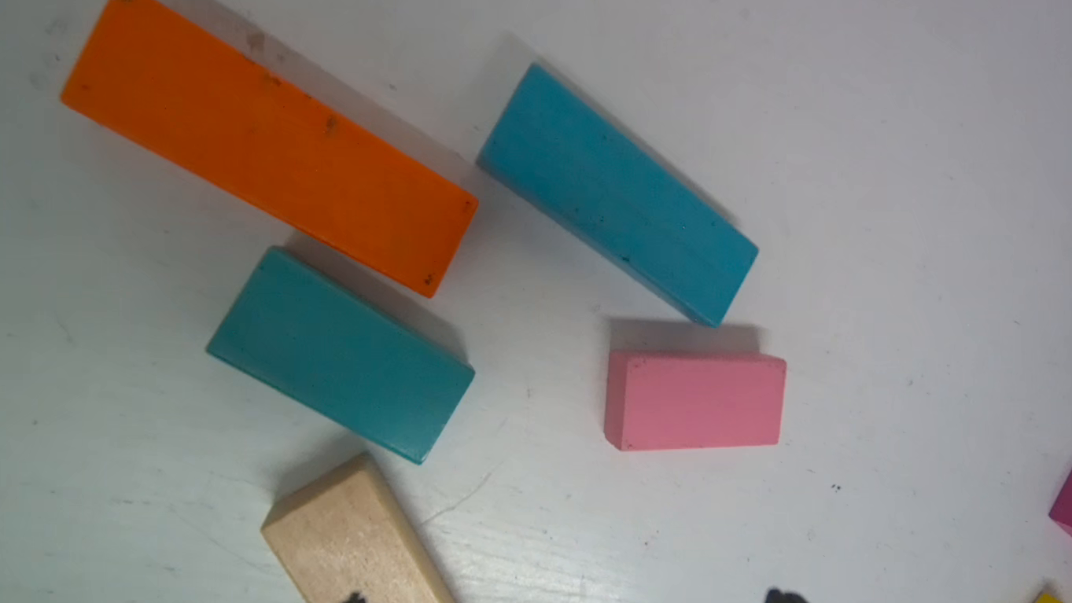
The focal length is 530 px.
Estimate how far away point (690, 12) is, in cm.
17.1
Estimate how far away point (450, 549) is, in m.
0.169
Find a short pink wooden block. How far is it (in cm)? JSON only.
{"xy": [697, 402], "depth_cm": 17.1}
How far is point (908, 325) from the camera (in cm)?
21.2
